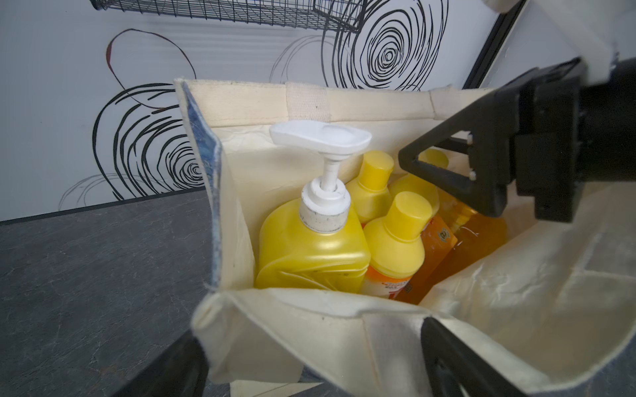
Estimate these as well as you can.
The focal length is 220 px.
What's the along-axis gap between the gripper tips and the yellow white-pump bottle seen at (x=309, y=240)? 2.5 inches
